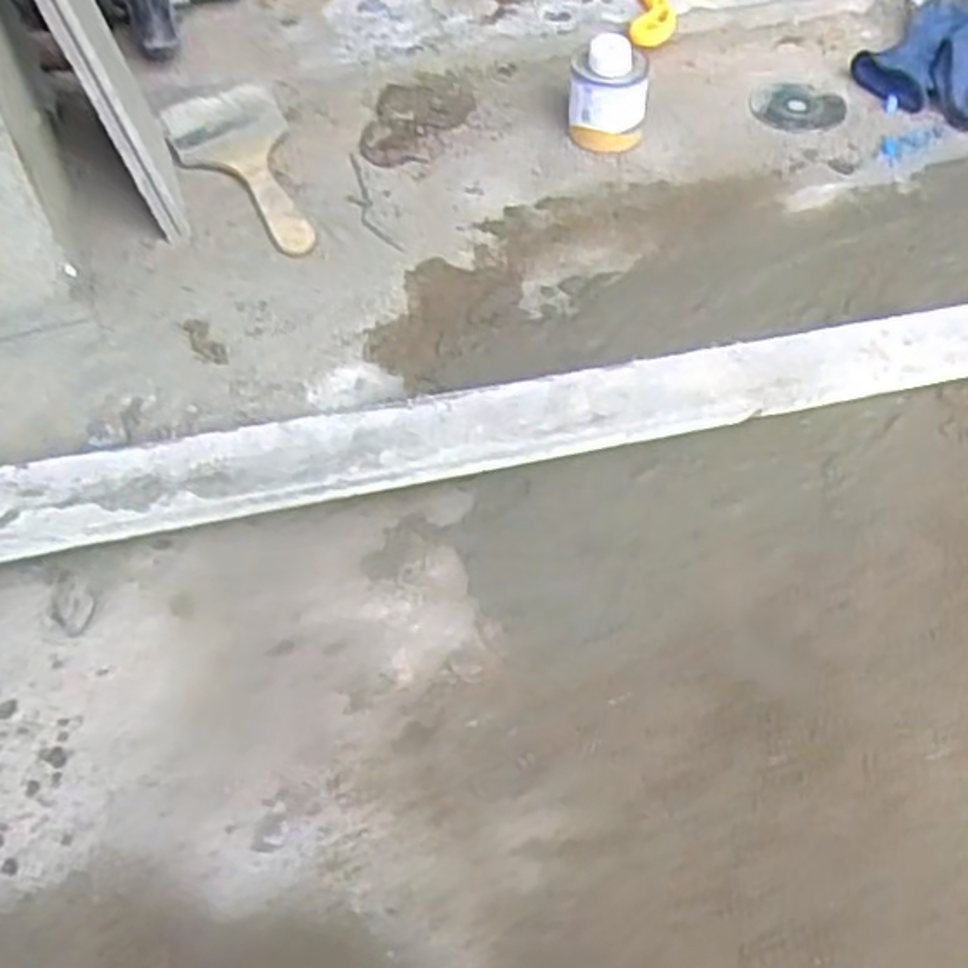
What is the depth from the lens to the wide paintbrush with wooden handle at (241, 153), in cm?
82.9
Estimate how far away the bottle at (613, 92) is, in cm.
86.6
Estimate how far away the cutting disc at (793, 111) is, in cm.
95.4
